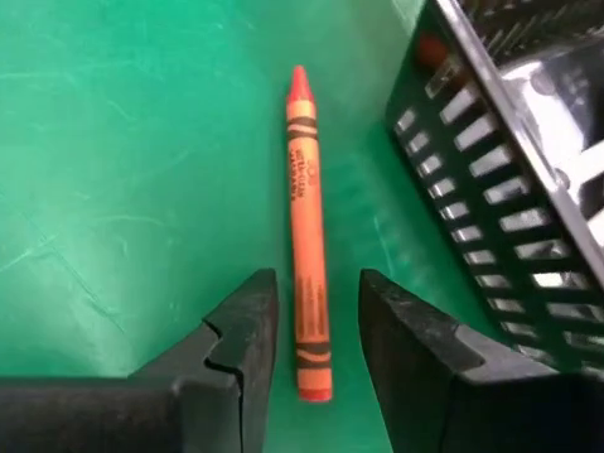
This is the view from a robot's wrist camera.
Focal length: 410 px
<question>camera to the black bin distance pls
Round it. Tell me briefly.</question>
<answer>That's 8 centimetres.</answer>
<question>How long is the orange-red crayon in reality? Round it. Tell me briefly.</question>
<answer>That's around 9 centimetres.</answer>
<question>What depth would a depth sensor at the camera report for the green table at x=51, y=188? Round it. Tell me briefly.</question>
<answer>Depth: 10 centimetres.</answer>
